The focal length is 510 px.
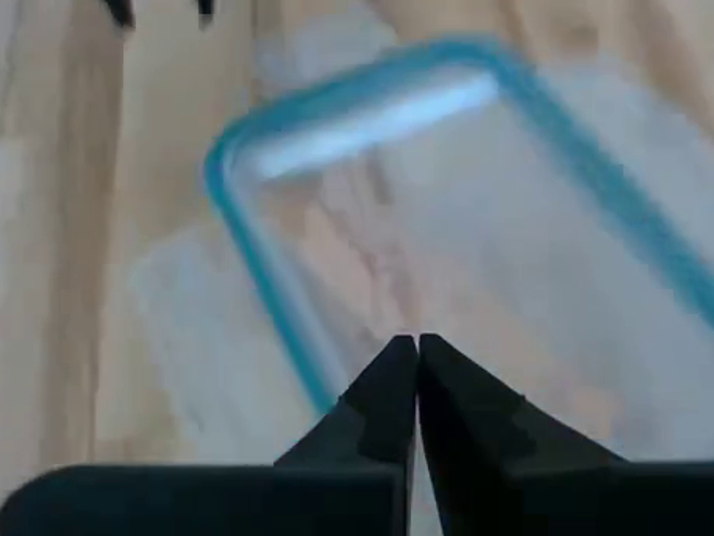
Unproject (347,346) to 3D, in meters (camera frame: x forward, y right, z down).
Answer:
(0.204, -0.004, 0.031)

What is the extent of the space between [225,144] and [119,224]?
0.201ft

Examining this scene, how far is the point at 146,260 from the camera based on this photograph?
0.223m

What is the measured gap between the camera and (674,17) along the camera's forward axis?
278 mm

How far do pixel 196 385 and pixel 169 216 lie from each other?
79 mm

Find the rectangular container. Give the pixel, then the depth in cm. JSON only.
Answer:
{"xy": [500, 257], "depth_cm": 21.9}

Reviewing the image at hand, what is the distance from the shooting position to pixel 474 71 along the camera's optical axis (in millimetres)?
264

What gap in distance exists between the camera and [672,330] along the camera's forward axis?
203mm

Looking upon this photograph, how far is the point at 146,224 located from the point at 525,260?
0.169 metres

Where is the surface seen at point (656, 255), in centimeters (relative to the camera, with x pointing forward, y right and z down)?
(21.8, 13.2, -0.5)

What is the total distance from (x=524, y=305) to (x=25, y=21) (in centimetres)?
30.4

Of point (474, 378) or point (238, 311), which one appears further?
point (238, 311)

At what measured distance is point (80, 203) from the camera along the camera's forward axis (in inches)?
9.25

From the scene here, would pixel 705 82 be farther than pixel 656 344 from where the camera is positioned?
Yes

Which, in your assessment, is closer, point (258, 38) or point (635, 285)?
point (635, 285)

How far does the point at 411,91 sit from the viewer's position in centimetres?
25.9

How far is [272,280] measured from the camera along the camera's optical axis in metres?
0.217

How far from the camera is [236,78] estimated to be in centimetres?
26.5
